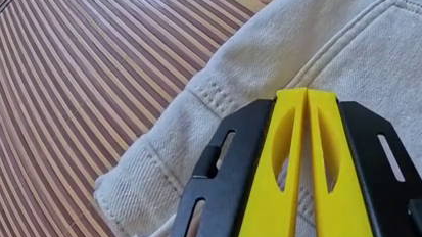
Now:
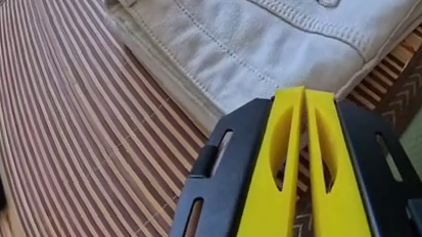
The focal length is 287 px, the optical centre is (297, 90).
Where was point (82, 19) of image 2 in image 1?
[70, 145]
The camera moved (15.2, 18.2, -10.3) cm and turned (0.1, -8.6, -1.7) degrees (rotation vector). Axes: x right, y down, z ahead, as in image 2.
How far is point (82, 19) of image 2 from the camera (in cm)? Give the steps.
Same point in image 1: (70, 145)
Lens distortion: too large to triangulate
Depth ≈ 41.3 cm
